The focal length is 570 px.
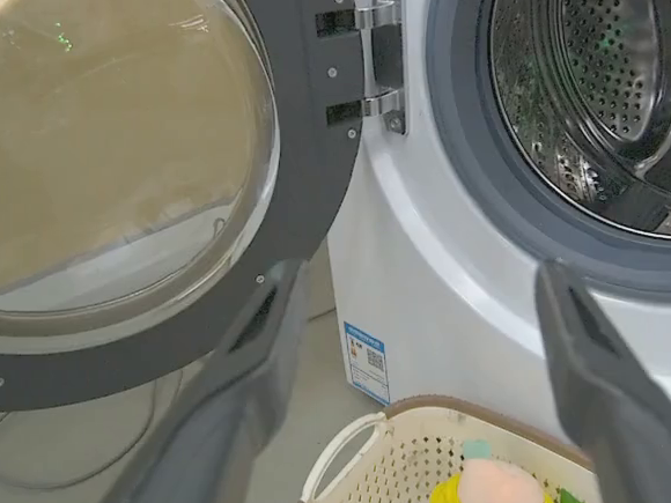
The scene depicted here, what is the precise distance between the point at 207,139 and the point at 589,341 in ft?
1.207

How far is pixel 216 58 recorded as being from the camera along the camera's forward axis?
398mm

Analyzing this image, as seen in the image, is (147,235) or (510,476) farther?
(510,476)

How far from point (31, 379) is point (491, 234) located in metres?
0.400

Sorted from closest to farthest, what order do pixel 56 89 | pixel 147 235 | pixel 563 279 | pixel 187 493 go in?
pixel 187 493 → pixel 563 279 → pixel 56 89 → pixel 147 235

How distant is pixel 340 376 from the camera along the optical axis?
0.857 m

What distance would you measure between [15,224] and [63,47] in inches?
4.74

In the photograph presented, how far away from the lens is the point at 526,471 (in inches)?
21.06

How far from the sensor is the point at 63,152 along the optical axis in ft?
1.277

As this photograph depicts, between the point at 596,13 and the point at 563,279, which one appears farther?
the point at 596,13

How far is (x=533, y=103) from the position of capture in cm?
76.1

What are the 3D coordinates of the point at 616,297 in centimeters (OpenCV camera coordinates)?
(23.1, 3.9, 44.0)

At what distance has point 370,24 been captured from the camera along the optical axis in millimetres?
471

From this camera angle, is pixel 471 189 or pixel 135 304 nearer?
pixel 135 304

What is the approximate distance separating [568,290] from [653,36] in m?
0.736

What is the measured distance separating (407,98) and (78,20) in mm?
266

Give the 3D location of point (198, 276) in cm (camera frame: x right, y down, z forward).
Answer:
(-10.0, 1.9, 43.8)

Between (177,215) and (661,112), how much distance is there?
24.70 inches

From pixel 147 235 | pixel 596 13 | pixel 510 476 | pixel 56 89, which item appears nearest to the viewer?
pixel 56 89

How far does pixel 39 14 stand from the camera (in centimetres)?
35.2

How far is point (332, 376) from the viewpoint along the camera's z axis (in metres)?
0.862

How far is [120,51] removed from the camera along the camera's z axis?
37.6 cm

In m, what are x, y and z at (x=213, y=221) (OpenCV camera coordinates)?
(-0.089, -0.022, 0.436)
